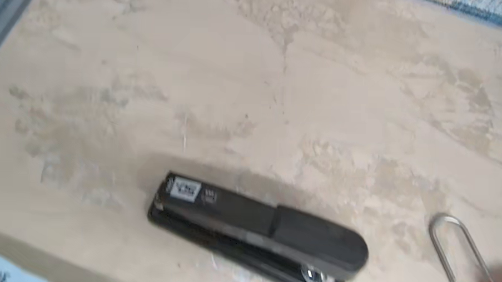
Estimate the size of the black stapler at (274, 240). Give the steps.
Actual span ≈ 14.0 cm
Opposite edges: (155, 193), (355, 273)
Span in the image = sqrt((355 - 155)^2 + (273 - 193)^2) = 215 px
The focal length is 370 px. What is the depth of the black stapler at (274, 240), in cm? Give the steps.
Distance from the camera = focal length * actual span / span in the image = 370 * 14.0 / 215 = 24.1 cm
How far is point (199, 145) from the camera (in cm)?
32.5
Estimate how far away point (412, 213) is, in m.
0.326
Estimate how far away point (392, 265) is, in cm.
30.4
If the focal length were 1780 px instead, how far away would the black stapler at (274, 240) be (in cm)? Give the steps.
Distance from the camera = focal length * actual span / span in the image = 1780 * 14.0 / 215 = 115.9 cm
